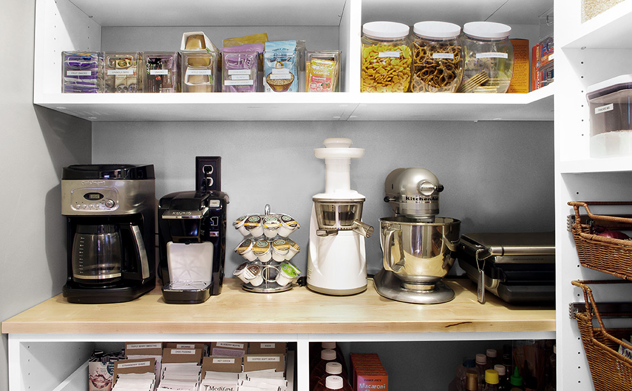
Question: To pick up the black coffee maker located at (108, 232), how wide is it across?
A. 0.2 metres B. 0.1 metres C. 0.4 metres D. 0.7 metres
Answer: A

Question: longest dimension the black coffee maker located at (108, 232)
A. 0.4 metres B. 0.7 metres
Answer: A

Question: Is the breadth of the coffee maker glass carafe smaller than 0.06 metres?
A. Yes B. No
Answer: B

